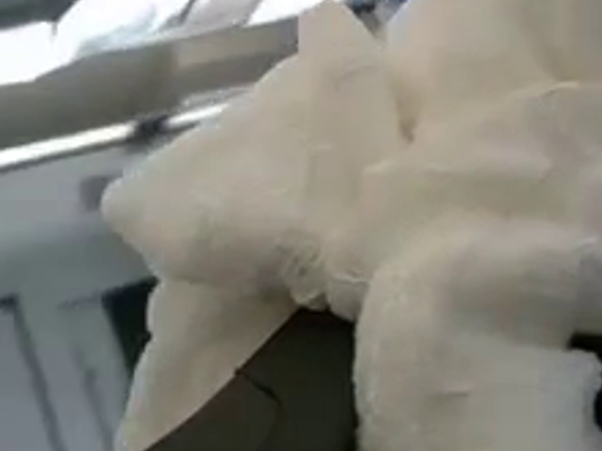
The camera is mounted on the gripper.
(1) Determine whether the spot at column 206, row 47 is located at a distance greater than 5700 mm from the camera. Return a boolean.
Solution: false
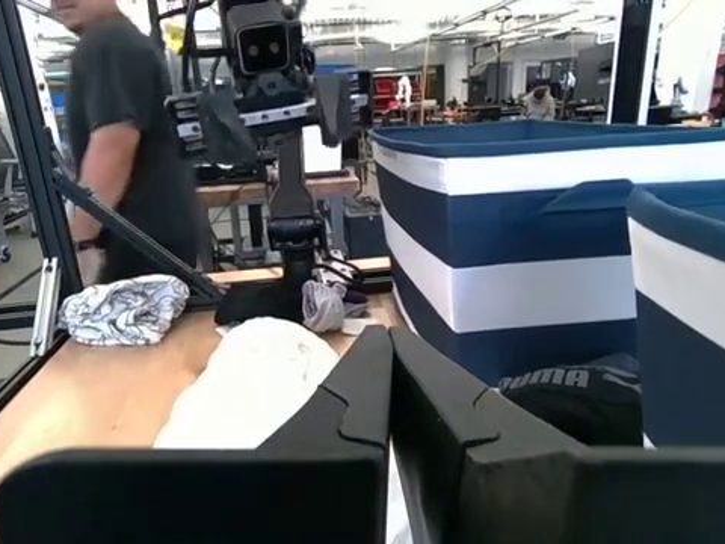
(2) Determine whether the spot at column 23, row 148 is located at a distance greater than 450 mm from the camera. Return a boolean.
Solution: true
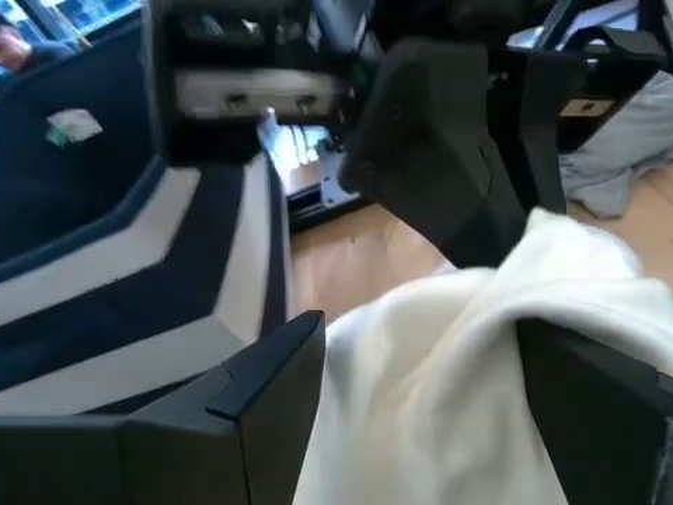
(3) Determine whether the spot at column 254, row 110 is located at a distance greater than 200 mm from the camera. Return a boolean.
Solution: false
